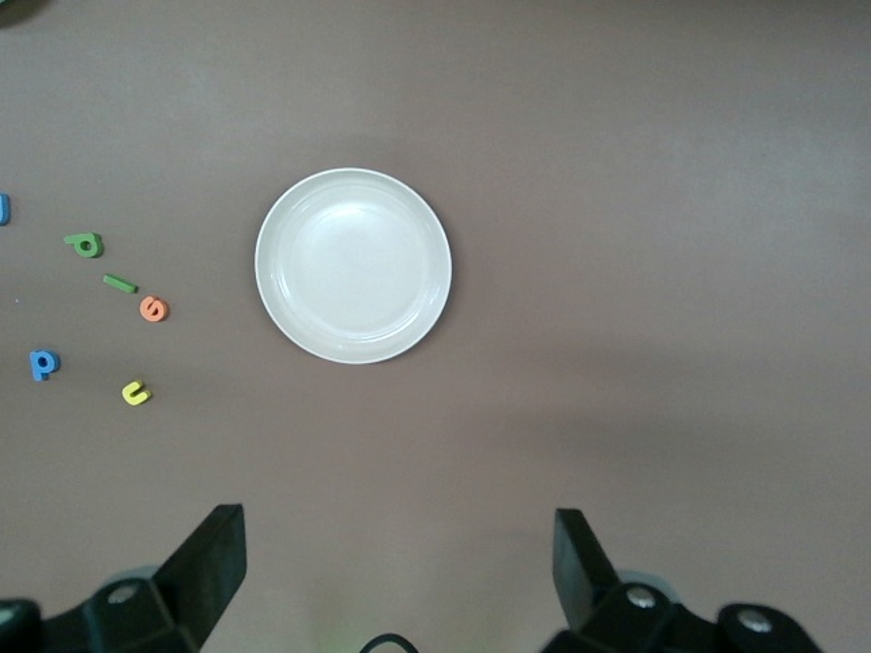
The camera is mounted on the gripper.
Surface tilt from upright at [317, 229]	87 deg
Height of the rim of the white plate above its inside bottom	1.1 cm
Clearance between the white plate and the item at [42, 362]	24.7 cm
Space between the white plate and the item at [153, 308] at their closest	10.8 cm
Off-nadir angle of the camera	12 deg
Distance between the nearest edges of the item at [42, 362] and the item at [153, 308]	11.3 cm
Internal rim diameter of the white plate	18.5 cm
